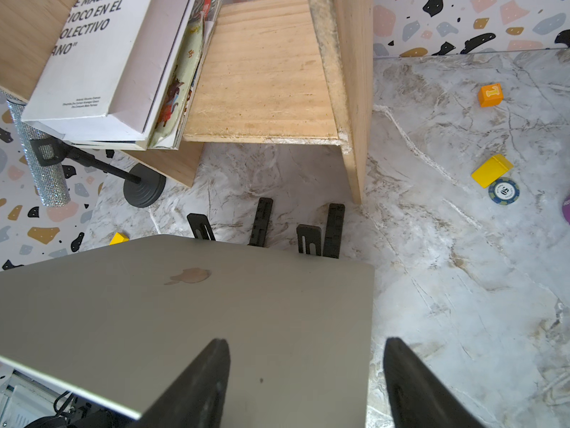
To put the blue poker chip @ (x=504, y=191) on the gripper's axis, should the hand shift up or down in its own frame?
down

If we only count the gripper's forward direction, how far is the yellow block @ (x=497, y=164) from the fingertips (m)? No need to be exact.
about 0.31 m

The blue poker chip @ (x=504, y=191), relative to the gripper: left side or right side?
right

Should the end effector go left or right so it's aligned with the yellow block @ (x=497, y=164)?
right

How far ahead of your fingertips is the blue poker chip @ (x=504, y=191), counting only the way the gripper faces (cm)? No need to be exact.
about 30 cm

